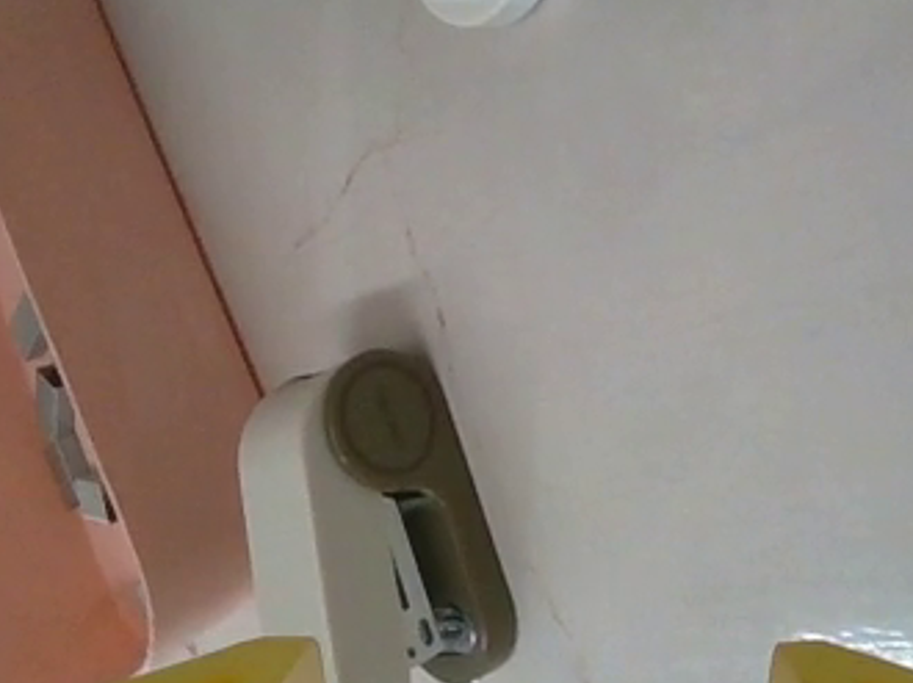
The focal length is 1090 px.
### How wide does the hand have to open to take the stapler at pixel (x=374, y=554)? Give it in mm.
42 mm

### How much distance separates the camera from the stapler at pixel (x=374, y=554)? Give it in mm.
190 mm

